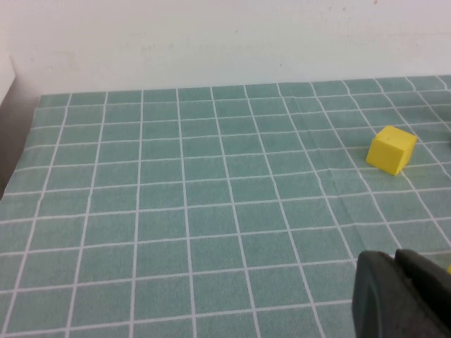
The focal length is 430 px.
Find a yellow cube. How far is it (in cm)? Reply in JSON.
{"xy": [392, 146], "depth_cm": 45.7}
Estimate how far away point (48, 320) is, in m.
0.34
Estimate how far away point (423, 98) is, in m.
0.60
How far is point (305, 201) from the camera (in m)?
0.44
